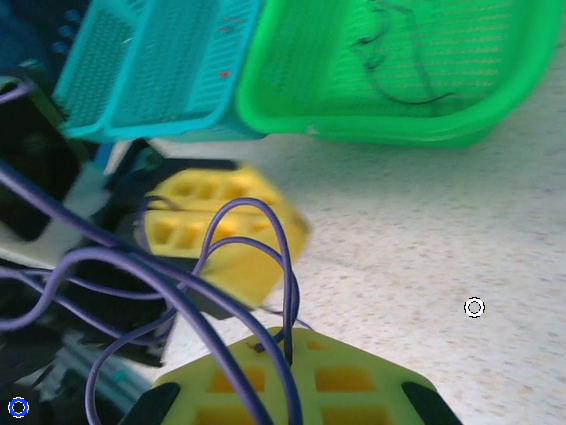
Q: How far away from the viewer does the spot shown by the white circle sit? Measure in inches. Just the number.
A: 10.5
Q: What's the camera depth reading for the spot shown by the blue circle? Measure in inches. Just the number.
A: 15.6
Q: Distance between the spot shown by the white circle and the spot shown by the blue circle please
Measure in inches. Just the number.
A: 19.5
